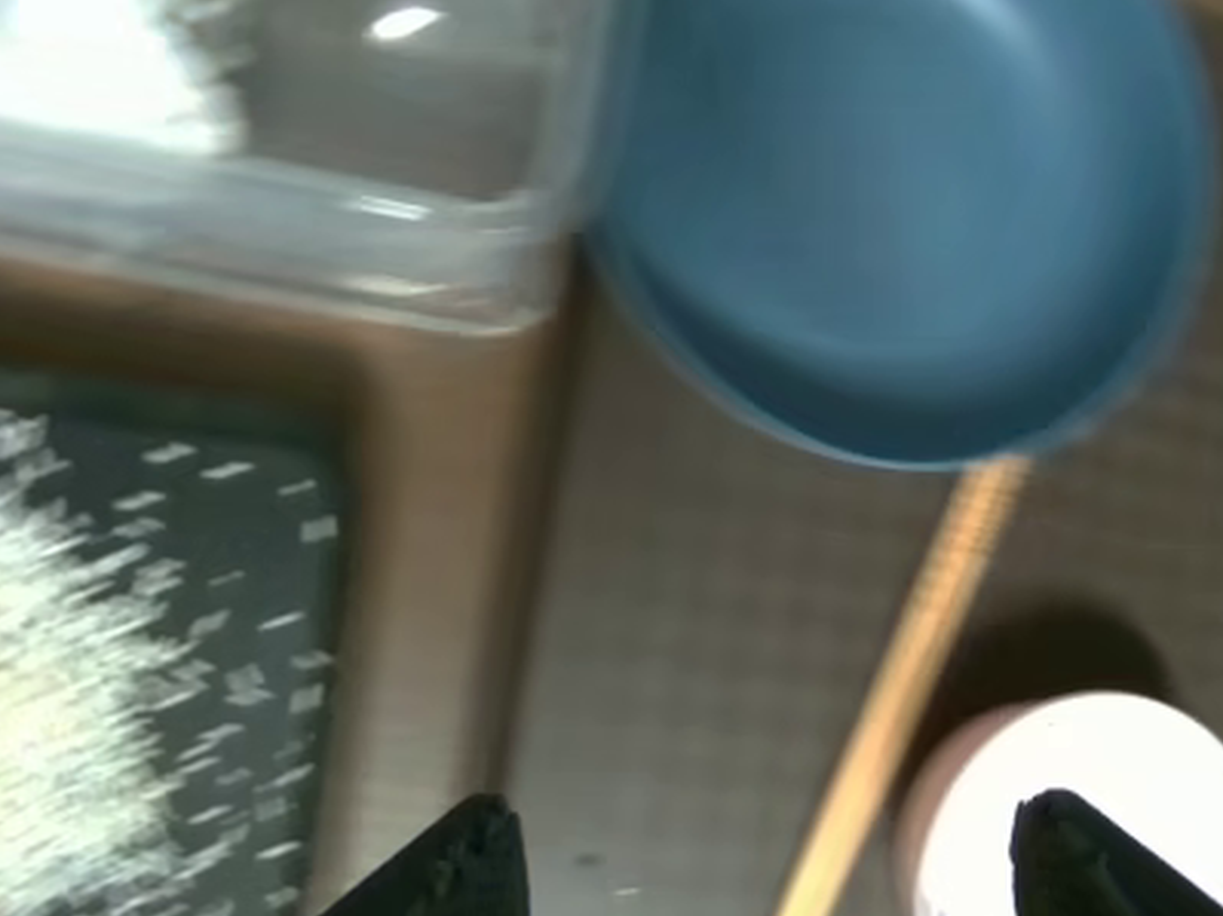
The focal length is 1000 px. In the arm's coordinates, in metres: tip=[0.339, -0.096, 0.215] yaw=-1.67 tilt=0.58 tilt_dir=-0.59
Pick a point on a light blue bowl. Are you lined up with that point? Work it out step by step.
Light blue bowl: at (899, 228)
Spot straight below the gripper: (547, 632)
Offset right in the image ≈ 0.116 m
Offset up in the image ≈ 0.136 m
Image right, in the arm's axes = (cos(yaw), sin(yaw)) = (cos(-1.67), sin(-1.67)) = (-0.099, -0.995)
Image up, in the arm's axes = (-sin(yaw), cos(yaw)) = (0.995, -0.099)
Move = offset right × image right + offset up × image up = 0.116 × (-0.099, -0.995) + 0.136 × (0.995, -0.099) = (0.124, -0.129) m
New position = tip + move = (0.339, -0.096) + (0.124, -0.129) = (0.463, -0.225) m
Distance to move = √(0.124² + (-0.129)²) = 0.179 m
Lined up (within 0.02 m)? 0.179 ≥ 0.02, so no
